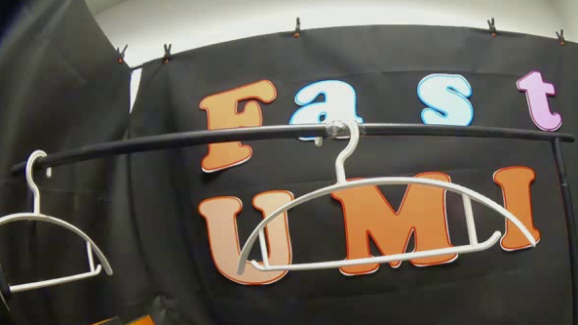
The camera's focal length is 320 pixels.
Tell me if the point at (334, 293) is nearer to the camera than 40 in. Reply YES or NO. YES.
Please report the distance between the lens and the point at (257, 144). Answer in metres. Roughly 1.004 m.
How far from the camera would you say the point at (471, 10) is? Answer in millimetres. Roughly 1801 mm.
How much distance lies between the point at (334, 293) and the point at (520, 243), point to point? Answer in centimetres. Roughly 60.3 cm.
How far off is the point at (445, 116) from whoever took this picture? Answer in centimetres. Roughly 92.3 cm.
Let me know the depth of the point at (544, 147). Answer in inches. Roughly 32.0 in.
